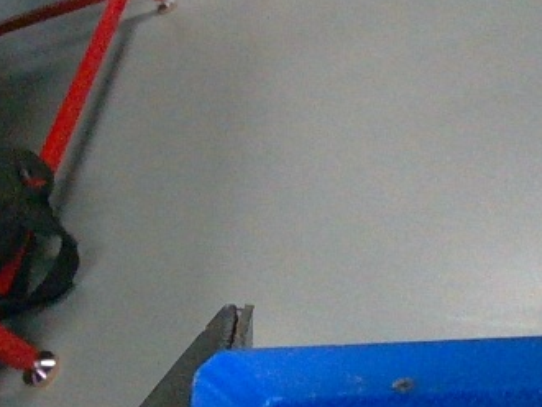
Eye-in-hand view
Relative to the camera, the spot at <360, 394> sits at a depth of 6 centimetres.
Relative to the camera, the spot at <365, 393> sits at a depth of 6 centimetres.
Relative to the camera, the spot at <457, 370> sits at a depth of 7 centimetres.
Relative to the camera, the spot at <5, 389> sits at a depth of 152 centimetres.
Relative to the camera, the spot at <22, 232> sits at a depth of 151 centimetres.
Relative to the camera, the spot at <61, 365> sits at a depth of 150 centimetres.
